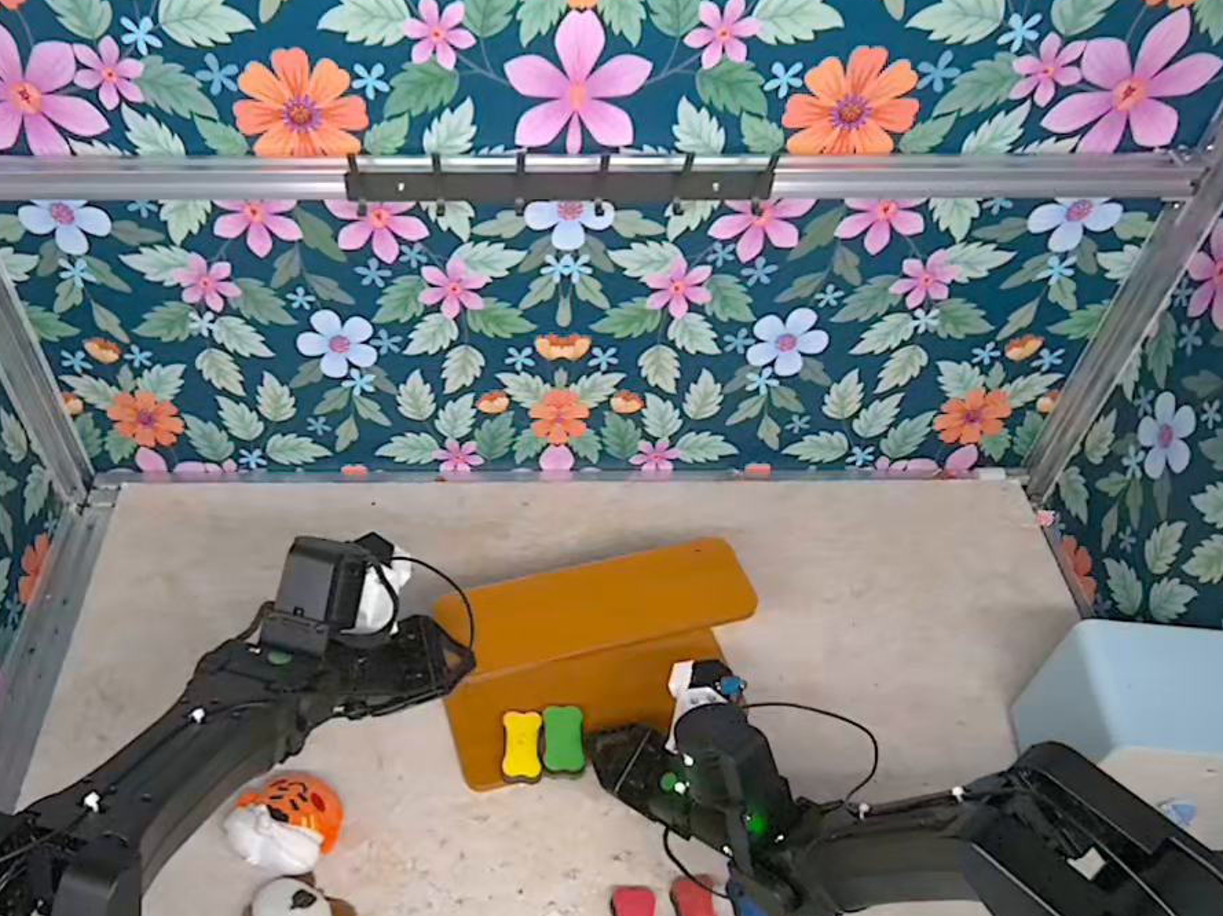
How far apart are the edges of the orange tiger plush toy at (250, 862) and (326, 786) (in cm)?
9.0
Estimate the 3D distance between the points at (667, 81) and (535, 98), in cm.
11.9
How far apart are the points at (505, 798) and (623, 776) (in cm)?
16.8
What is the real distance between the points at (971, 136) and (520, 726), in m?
0.702
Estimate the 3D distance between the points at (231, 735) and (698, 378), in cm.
76.1
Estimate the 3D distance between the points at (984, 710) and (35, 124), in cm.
108.1
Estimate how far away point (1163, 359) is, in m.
1.047
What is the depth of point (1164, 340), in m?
1.043
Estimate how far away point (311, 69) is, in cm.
89.0
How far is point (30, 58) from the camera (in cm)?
88.2
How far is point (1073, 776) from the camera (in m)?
0.538
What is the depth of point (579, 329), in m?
1.114
